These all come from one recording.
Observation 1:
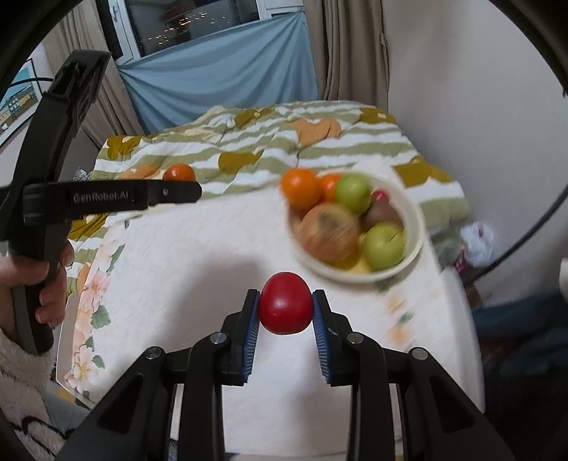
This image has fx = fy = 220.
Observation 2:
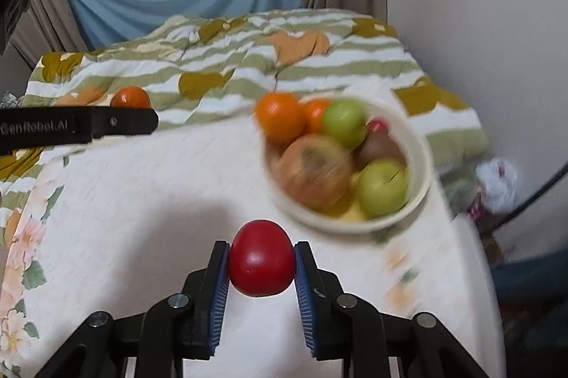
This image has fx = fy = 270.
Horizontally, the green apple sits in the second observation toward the right.
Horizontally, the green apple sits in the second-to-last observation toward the right.
